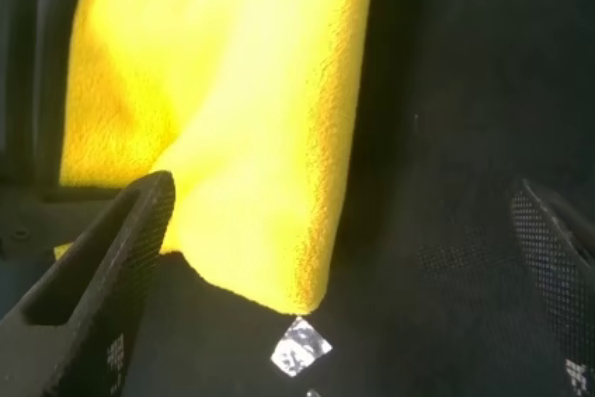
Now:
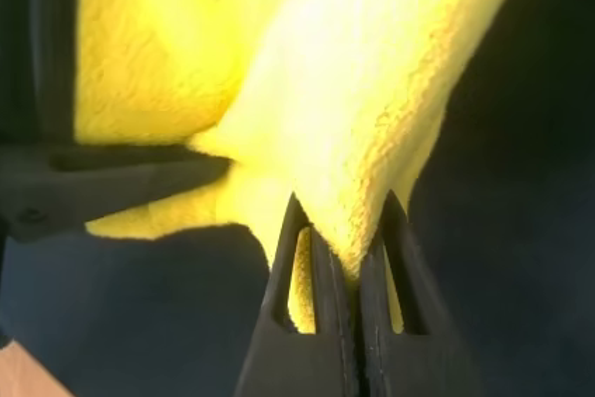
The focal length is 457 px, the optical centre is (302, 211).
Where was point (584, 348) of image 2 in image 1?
out of view
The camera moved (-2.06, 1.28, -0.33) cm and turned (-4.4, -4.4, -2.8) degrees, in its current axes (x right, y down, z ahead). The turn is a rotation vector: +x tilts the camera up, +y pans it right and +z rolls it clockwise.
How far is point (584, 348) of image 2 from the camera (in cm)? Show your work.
In image 1: out of view, so can't triangulate
Depth ≈ 17.8 cm
